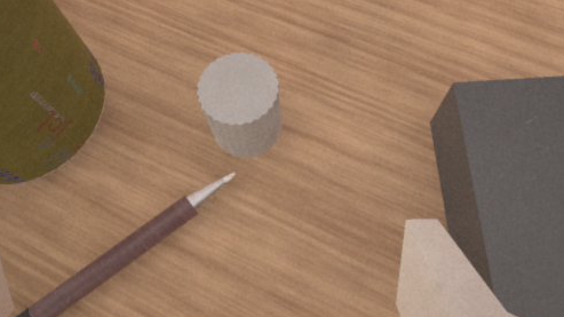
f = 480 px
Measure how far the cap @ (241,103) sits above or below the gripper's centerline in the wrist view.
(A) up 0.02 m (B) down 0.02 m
A
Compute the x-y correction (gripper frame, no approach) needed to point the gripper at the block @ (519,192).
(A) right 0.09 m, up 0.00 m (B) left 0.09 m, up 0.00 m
A
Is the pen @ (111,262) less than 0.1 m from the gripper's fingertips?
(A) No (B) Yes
B
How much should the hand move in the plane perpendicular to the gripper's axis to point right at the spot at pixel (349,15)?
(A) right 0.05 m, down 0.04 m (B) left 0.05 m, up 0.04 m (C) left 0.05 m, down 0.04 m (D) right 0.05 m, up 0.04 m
D
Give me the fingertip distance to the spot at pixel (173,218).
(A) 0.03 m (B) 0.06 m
B
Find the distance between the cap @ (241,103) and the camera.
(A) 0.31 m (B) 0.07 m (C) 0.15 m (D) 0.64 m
C
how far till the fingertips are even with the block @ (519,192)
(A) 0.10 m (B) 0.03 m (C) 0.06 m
B
